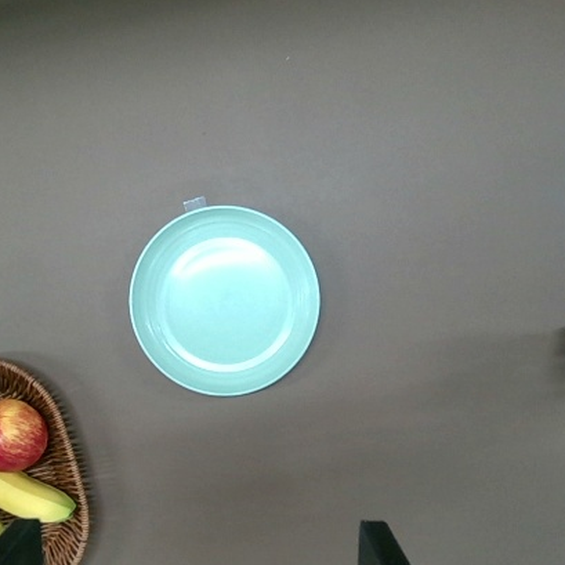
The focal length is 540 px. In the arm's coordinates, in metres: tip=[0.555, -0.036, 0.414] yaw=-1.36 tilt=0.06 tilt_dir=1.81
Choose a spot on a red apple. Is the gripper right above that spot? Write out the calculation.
Red apple: pixel (6, 439)
Going straight down, the gripper lands at: (252, 352)
Gap right in the image ≈ -0.244 m
Gap up in the image ≈ -0.076 m
Image right, in the arm's axes = (cos(yaw), sin(yaw)) = (cos(-1.36), sin(-1.36)) = (0.209, -0.978)
Image up, in the arm's axes = (-sin(yaw), cos(yaw)) = (0.978, 0.209)
Move = gap right · image right + gap up · image up = -0.244 · (0.209, -0.978) + (-0.076) · (0.978, 0.209) = (-0.125, 0.223) m
Goal = tip + move = (0.555, -0.036) + (-0.125, 0.223) = (0.430, 0.187) m
Length of the move = √((-0.125)² + 0.223²) = 0.256 m
Lined up (within 0.02 m)? 0.256 ≥ 0.02, so no
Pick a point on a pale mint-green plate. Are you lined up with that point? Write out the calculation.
Pale mint-green plate: pixel (224, 285)
Going straight down, the gripper lands at: (252, 352)
Gap right in the image ≈ -0.028 m
Gap up in the image ≈ 0.073 m
Image right, in the arm's axes = (cos(yaw), sin(yaw)) = (cos(-1.36), sin(-1.36)) = (0.209, -0.978)
Image up, in the arm's axes = (-sin(yaw), cos(yaw)) = (0.978, 0.209)
Move = gap right · image right + gap up · image up = -0.028 · (0.209, -0.978) + 0.073 · (0.978, 0.209) = (0.066, 0.043) m
Goal = tip + move = (0.555, -0.036) + (0.066, 0.043) = (0.621, 0.007) m
Length of the move = √(0.066² + 0.043²) = 0.079 m
Lined up (within 0.02 m)? 0.079 ≥ 0.02, so no
